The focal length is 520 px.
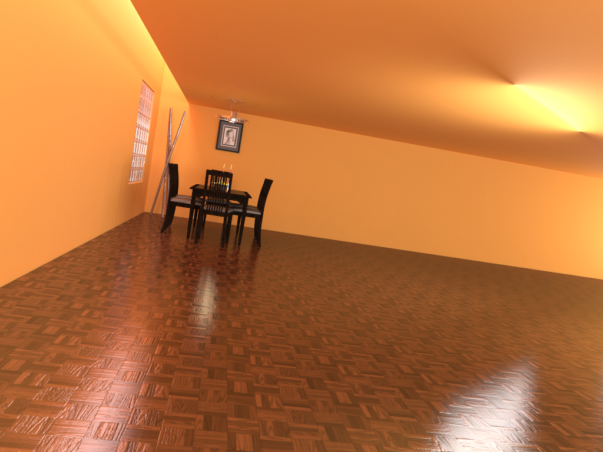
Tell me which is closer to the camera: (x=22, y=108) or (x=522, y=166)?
(x=22, y=108)

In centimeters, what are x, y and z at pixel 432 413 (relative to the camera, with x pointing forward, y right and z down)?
(211, 53, 76)

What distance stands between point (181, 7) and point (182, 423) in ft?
7.70

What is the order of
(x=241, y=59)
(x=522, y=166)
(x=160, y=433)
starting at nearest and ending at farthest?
(x=160, y=433) < (x=241, y=59) < (x=522, y=166)

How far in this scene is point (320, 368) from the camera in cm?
241

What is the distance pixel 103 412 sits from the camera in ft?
5.53

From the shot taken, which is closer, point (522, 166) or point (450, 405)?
point (450, 405)

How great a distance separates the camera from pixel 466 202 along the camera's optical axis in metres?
8.63

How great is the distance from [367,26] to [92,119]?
2.48 m

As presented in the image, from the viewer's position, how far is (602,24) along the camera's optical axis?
2257 mm

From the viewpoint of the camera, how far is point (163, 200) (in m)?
7.60

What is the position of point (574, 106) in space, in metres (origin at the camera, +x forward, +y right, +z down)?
(3.90, 2.04, -0.89)

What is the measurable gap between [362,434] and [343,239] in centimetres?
661

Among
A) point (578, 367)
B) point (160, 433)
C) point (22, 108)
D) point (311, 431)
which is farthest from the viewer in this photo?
point (578, 367)

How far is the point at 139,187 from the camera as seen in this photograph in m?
7.07

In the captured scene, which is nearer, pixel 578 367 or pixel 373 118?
pixel 578 367

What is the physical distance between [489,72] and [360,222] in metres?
5.16

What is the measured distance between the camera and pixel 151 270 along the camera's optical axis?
3.90m

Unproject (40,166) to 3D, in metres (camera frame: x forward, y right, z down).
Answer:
(3.20, -1.60, -0.36)

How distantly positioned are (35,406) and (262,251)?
4.23m

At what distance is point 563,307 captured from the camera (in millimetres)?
5352

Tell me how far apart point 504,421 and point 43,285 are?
8.30 feet

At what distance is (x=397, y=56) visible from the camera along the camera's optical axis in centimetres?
330
